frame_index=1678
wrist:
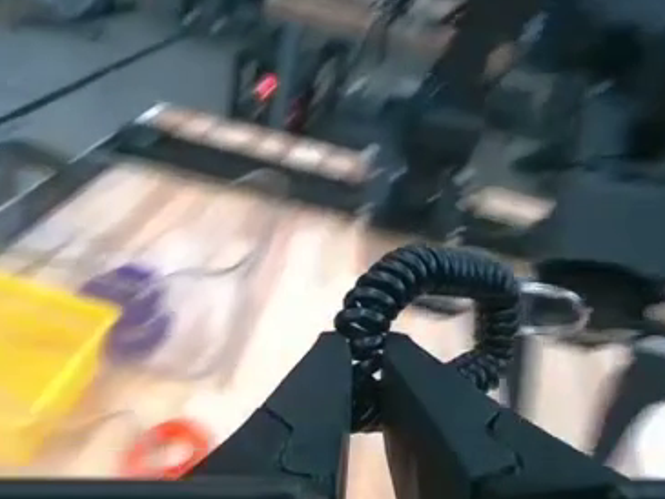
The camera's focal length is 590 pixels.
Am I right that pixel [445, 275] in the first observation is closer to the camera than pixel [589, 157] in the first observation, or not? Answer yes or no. yes
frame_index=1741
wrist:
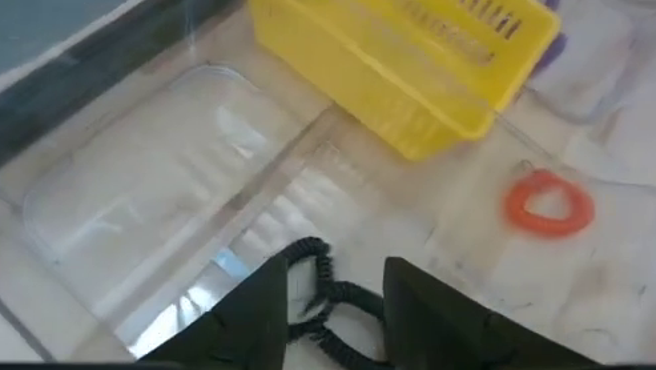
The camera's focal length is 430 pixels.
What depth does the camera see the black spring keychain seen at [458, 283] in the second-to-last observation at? 12.5 centimetres
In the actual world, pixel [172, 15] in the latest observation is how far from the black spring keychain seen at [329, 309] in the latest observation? 18.9 centimetres
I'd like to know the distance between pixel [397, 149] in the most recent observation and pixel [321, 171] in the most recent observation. 5.0 centimetres
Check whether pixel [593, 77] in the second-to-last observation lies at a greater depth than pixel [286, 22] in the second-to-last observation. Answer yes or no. no
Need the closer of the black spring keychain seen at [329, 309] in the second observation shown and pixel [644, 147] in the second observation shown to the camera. the black spring keychain seen at [329, 309] in the second observation shown
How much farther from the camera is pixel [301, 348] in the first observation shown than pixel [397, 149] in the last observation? 23.7 centimetres
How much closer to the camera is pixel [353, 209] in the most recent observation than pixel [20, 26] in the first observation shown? 367.7 centimetres
